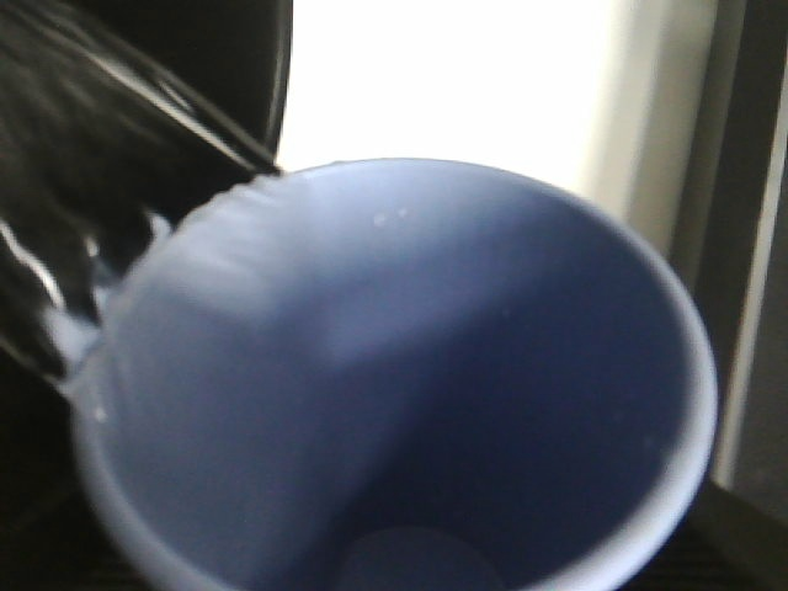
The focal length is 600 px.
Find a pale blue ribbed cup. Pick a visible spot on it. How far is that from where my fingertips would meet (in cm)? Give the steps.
Where the fingertips would meet: pixel (402, 446), depth ≈ 11.7 cm
Pale blue ribbed cup: pixel (384, 374), depth ≈ 14.4 cm
Forward = object depth - fingertip depth = 14.4 - 11.7 = 2.7 cm
Right of the fingertips ≈ -0.4 cm
Down from the fingertips ≈ -1.0 cm
Straight-line distance = √(forward² + right² + down²) = √(2.7² + (-0.4)² + (-1.0)²) = 2.9 cm
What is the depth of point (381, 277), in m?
0.14
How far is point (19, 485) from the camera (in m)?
0.11
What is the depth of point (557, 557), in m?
0.08
